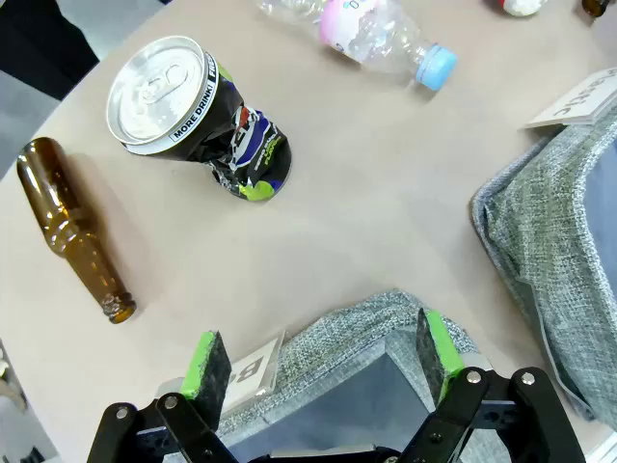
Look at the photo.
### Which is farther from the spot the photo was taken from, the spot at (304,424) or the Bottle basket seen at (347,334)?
the spot at (304,424)

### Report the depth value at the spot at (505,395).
8.4 cm

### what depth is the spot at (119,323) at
26.2 cm

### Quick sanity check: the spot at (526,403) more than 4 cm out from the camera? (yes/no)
yes

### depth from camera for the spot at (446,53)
20.7 cm

